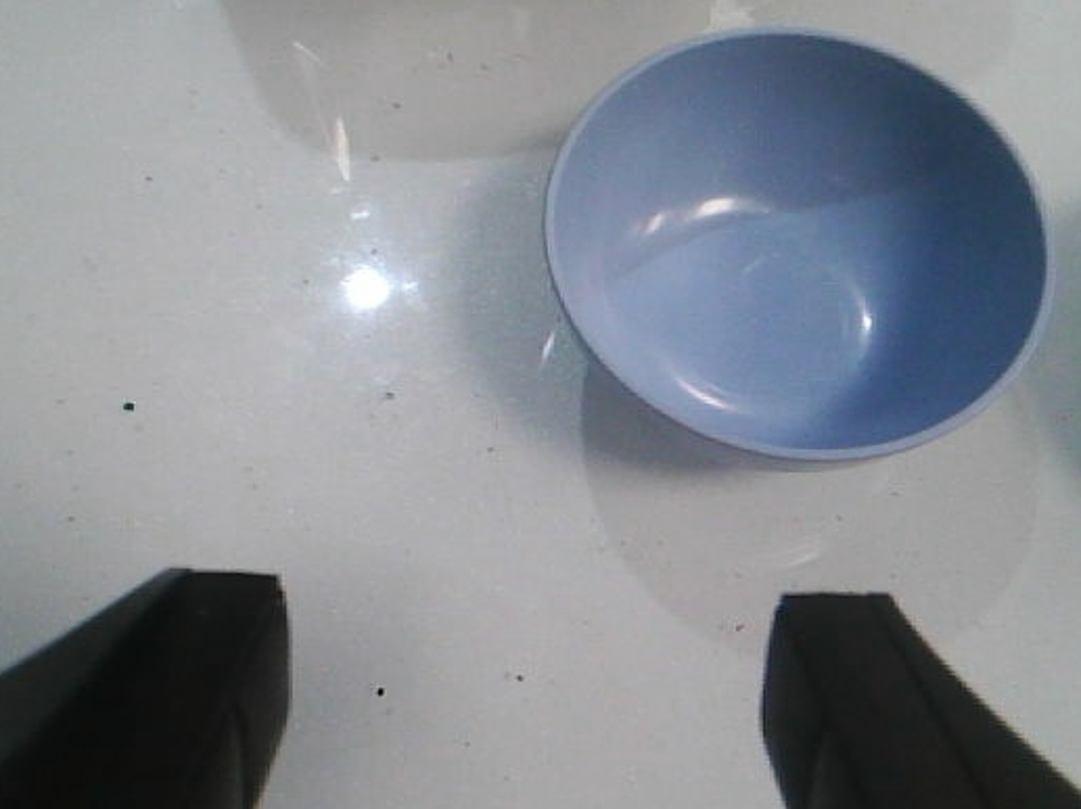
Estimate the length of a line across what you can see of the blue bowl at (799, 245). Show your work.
Physical size ~ 13.2 cm
Edge pixels: (571, 131), (1023, 358)
Size in pixels = sqrt((1023 - 571)**2 + (358 - 131)**2) = 506 px
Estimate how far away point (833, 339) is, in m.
0.317
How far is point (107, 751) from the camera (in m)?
0.082
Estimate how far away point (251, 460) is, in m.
0.303
